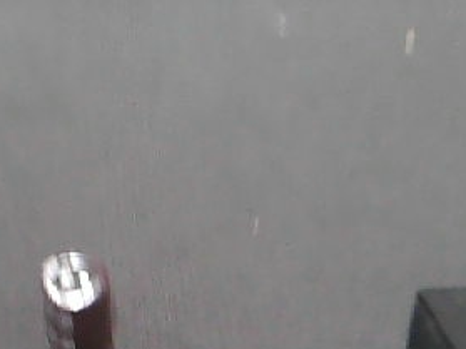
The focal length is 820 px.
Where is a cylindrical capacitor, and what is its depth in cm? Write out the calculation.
Location: (75, 279)
Edges: (44, 309), (110, 304)
Size in the image = √((110 − 44)² + (309 − 304)²) = 66 px
Actual size ≈ 2.9 cm
Distance from the camera = focal length × actual size ÷ size in the image = 820 × 2.9 ÷ 66 = 36.0 cm
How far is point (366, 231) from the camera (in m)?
0.446
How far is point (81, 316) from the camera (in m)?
0.350
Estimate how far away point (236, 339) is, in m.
0.386
